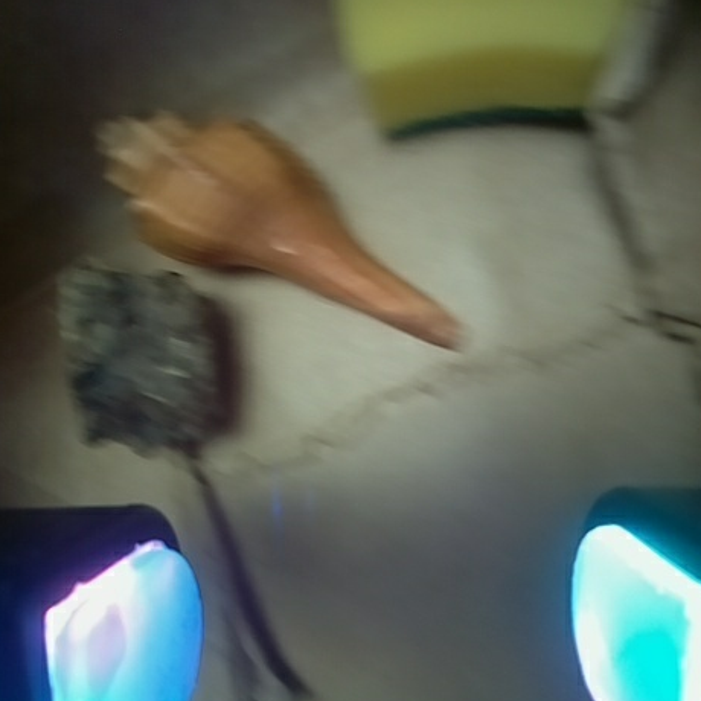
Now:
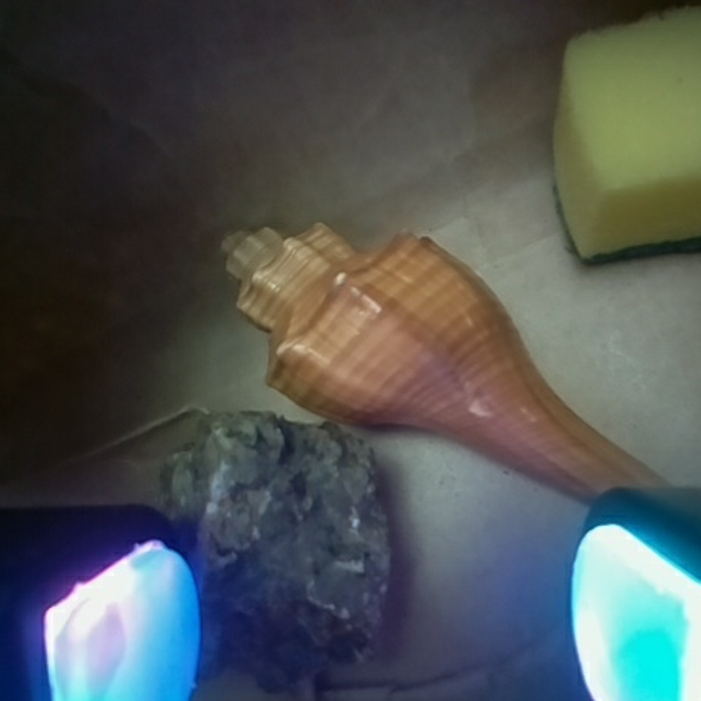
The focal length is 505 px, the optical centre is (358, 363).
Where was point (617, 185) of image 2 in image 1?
[379, 72]
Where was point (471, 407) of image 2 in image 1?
[279, 247]
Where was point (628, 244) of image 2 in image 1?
[412, 120]
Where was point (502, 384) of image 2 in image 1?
[304, 230]
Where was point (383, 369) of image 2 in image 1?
[209, 219]
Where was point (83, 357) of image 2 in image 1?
[3, 231]
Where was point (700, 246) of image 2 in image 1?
[477, 120]
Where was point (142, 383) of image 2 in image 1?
[52, 250]
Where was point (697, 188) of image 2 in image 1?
[440, 72]
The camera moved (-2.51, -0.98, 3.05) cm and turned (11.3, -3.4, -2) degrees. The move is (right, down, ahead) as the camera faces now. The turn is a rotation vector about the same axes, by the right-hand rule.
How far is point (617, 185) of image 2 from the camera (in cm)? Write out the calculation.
Match in image 1: (379, 72)
Lens distortion: too large to triangulate
Estimated depth: about 6.8 cm
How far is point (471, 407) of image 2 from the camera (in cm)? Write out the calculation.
Match in image 1: (279, 247)
Lens distortion: small
Without the rotation = (279, 247) rotated by (-11.3, 3.4, 2) degrees = (313, 347)
Disparity in x = 313 - 471 = -158 px
Pixels from centre = 313 - 358 = -45 px
Depth = (focal length * move right - pixels from centre * move ahead) / disparity = (505 * (-2.51) - (-45) * 3.05) / (-158) = (-1267.55 - (-137.25)) / (-158) = -1130.3 / (-158) = 7.2 cm
